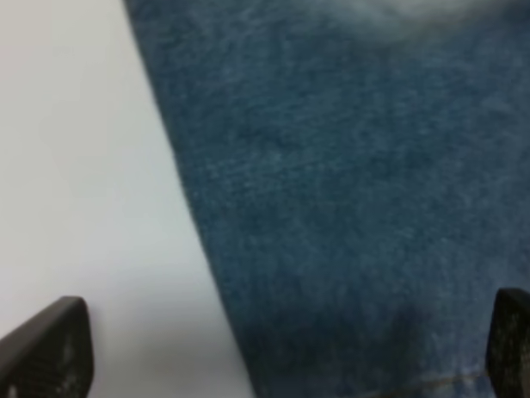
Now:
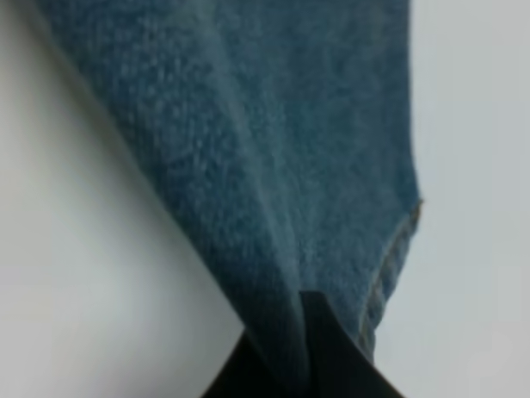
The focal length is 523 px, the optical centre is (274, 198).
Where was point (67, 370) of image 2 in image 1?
out of view
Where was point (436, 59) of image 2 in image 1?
out of view
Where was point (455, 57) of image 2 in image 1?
out of view
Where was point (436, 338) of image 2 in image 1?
out of view
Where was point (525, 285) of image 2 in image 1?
out of view
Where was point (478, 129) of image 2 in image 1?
out of view
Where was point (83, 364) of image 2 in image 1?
out of view
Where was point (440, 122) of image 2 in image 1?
out of view
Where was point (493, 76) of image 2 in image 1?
out of view
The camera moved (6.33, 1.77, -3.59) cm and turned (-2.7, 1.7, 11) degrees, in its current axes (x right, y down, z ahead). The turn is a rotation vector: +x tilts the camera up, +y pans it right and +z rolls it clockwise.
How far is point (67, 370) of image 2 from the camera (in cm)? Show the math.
In image 1: out of view, so can't triangulate
Depth by eye ≈ 20.5 cm
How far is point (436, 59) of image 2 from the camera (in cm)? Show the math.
In image 1: out of view, so can't triangulate
Depth by eye ≈ 21.5 cm
